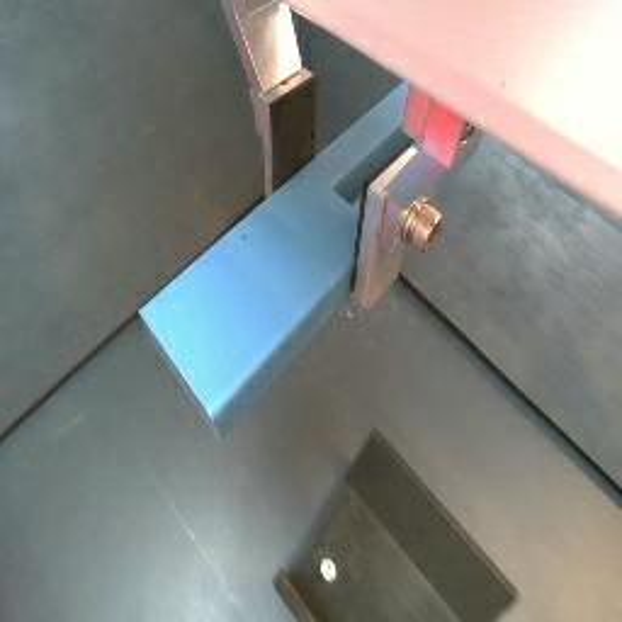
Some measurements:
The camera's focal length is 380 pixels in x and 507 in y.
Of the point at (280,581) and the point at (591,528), the point at (280,581) is higher.
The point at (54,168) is 8.8 cm above the table.
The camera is 30.8 cm above the table.
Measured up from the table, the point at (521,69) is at 27.1 cm.
